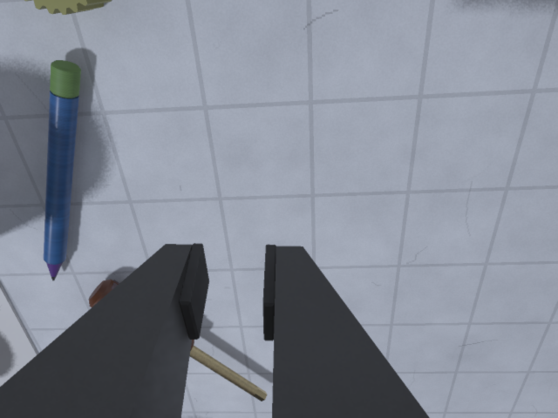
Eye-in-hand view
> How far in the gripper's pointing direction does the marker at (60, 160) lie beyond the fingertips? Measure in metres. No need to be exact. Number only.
0.09
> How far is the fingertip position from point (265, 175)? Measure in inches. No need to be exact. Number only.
4
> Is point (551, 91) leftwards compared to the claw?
no
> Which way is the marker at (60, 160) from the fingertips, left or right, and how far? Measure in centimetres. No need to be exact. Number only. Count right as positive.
-10
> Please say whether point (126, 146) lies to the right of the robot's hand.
no
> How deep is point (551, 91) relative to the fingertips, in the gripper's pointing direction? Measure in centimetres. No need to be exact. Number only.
10
